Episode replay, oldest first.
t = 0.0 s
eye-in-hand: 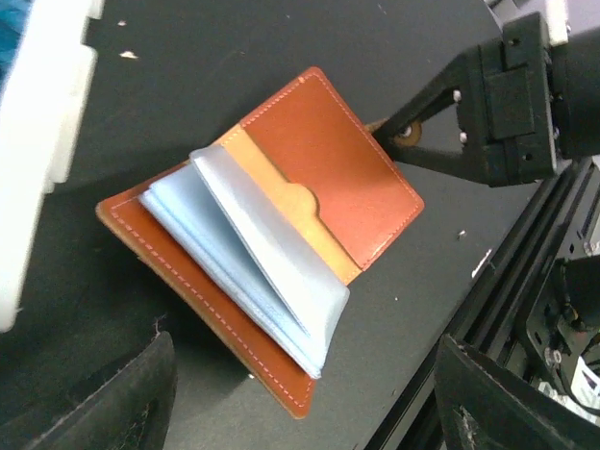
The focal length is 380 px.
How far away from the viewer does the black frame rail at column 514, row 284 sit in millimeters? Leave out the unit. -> 321
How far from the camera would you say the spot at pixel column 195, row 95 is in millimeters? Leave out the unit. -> 196
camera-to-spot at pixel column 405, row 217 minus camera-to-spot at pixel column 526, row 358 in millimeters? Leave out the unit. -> -82
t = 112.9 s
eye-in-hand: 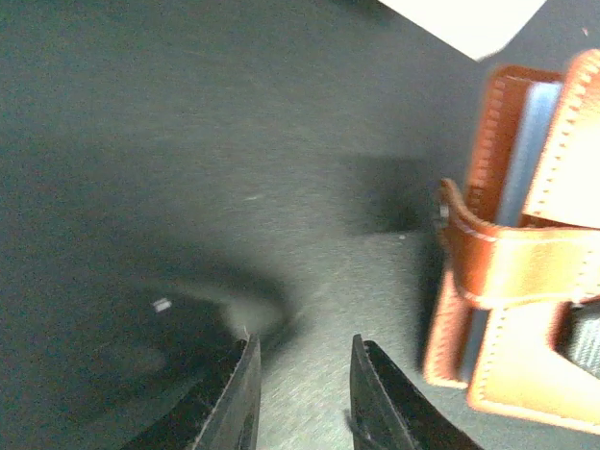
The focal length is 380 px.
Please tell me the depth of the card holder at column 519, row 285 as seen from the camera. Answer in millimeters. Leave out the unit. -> 86
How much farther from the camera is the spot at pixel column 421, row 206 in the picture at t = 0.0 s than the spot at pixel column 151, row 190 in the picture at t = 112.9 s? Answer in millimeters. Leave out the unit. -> 124
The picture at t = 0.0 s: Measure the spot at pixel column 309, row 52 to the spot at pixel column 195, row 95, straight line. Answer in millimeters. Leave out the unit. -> 101
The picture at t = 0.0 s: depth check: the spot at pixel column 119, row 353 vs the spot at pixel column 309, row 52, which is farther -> spot at pixel column 309, row 52
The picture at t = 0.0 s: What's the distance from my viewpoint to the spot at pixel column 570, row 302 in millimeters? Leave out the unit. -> 324
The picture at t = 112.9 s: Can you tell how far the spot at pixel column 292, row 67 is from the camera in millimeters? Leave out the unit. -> 110
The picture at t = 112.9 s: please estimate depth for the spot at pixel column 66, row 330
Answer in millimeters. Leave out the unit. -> 84
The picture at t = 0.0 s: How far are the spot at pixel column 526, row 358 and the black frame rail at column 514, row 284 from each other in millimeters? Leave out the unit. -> 62
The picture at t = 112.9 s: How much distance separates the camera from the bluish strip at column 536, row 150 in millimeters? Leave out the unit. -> 88
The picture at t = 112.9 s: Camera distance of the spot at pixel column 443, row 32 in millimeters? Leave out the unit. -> 100
